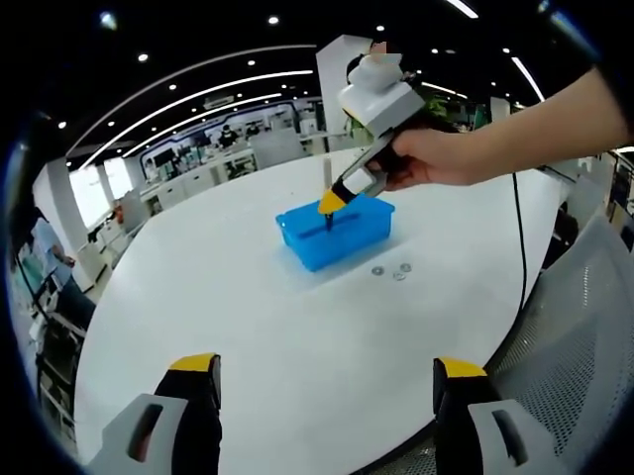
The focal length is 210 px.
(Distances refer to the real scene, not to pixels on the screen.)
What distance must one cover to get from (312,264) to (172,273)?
1.032 ft

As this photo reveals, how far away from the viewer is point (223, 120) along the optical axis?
3.46 meters

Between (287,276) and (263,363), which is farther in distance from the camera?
(287,276)

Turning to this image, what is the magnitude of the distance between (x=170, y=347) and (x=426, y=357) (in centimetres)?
31.9

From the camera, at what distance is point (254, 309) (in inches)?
10.12

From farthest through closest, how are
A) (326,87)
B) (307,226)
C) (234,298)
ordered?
(326,87) → (307,226) → (234,298)

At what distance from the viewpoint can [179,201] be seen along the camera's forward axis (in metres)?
1.99

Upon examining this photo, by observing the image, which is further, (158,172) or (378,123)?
(158,172)

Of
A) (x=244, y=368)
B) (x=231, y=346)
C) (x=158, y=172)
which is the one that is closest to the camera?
(x=244, y=368)

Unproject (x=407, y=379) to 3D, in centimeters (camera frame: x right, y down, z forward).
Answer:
(7.4, 11.5, 15.9)

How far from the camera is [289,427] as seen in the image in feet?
0.45

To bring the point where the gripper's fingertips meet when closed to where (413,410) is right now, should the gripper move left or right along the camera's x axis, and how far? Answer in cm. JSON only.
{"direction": "right", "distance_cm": 7.1}

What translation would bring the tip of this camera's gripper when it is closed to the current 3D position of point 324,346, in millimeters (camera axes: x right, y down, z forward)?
(-8, 37, 87)

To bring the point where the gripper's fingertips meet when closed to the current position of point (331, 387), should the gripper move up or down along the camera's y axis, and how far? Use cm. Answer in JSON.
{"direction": "down", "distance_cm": 6.4}

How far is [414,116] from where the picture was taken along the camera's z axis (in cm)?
15.4

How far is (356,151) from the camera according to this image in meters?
1.01

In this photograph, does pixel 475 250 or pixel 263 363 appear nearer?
pixel 263 363

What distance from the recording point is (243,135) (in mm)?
3788

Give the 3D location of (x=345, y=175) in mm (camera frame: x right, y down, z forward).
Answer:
(18, -85, 212)

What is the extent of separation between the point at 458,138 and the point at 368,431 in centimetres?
27.0

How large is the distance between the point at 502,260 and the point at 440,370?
288mm

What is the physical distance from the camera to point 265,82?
327.9 centimetres

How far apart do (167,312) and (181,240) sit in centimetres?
27.9

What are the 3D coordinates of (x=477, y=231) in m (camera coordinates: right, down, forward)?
(0.286, -0.047, 0.324)

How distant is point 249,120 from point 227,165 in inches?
47.91

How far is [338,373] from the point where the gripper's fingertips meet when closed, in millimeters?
83

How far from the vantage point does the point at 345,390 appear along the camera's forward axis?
162 mm
